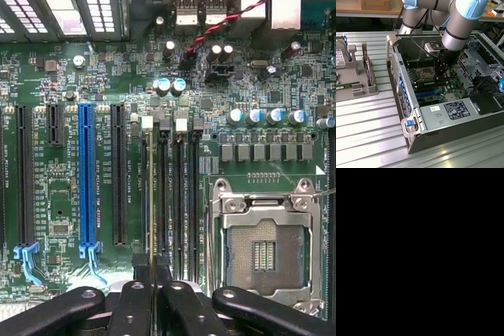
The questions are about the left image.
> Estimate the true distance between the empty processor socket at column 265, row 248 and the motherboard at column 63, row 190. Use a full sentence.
Measured point to point, the empty processor socket at column 265, row 248 and the motherboard at column 63, row 190 are 139 mm apart.
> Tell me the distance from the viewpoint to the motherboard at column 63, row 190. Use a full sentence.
The motherboard at column 63, row 190 appears at a camera distance of 191 mm.
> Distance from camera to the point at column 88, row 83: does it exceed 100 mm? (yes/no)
yes
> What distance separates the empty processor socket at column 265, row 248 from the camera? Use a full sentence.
The z-distance from the camera to the empty processor socket at column 265, row 248 is 204 mm.
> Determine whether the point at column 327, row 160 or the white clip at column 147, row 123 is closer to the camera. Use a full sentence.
Depth-wise, of the point at column 327, row 160 and the white clip at column 147, row 123, the nearer is the white clip at column 147, row 123.
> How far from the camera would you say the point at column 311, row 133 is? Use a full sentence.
Seen from the camera, the point at column 311, row 133 lies at a depth of 208 mm.
